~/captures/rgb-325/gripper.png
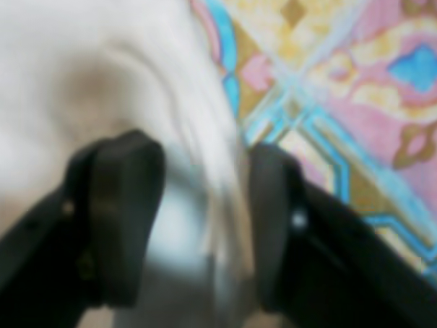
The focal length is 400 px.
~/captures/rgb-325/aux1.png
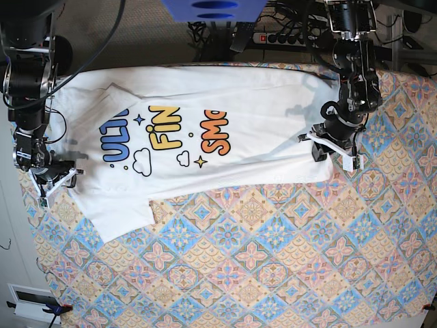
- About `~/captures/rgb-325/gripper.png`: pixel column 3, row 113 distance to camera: 11.7 cm.
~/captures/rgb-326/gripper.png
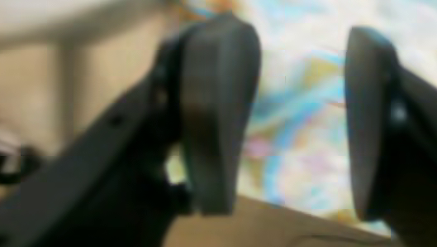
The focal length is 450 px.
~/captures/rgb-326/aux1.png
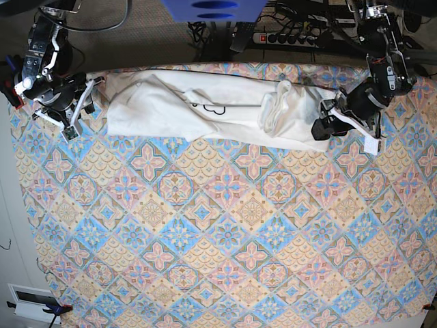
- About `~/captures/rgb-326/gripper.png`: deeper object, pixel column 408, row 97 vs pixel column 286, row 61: Pixel column 286, row 61.
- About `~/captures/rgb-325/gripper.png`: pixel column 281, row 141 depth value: 13.4 cm.
